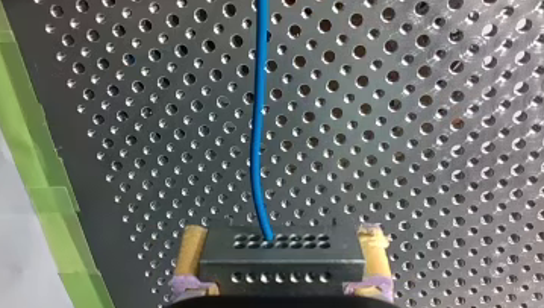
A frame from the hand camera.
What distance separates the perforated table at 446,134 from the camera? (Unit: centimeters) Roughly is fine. Estimated at 32 cm.
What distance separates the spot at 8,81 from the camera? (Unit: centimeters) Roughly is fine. Estimated at 35 cm.
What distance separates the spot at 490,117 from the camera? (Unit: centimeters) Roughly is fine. Estimated at 32 cm.
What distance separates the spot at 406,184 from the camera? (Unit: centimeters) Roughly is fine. Estimated at 34 cm.
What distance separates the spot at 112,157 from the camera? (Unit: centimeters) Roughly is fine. Estimated at 37 cm.
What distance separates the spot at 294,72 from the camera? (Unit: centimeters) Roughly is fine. Estimated at 32 cm.
